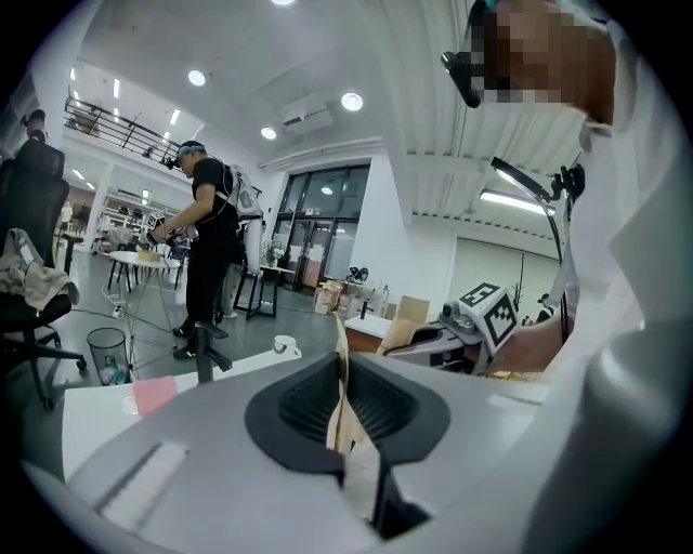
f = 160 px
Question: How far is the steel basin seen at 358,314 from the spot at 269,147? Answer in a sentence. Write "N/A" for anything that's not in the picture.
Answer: N/A

